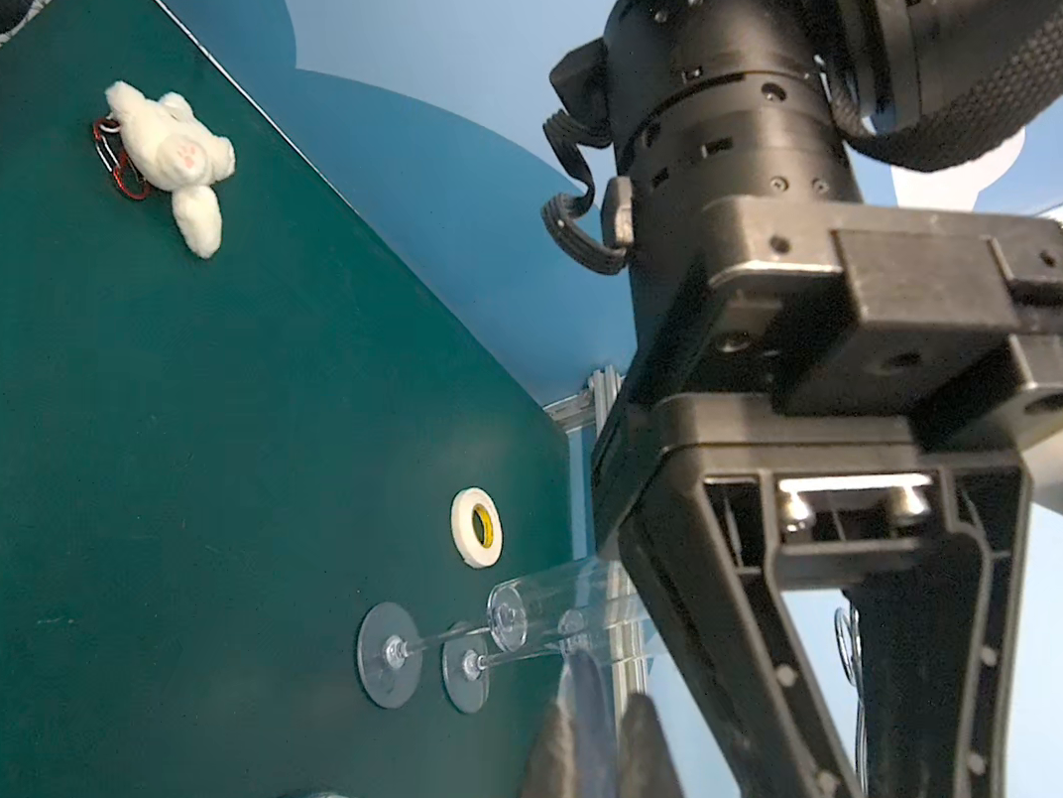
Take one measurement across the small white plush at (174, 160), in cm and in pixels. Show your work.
True size ≈ 5.3 cm
Opposite edges: (146, 180), (214, 135)
Apparent size = √((214 - 146)² + (180 - 135)²) = 82 px
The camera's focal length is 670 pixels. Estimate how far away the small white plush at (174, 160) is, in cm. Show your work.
Distance from the camera = focal length × true size / apparent size = 670 × 5.3 / 82 = 43.3 cm
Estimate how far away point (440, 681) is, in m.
0.556
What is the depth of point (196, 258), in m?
0.474
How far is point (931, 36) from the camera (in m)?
0.150
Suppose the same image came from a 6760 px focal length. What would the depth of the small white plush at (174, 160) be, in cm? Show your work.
Distance from the camera = focal length × true size / apparent size = 6760 × 5.3 / 82 = 436.9 cm
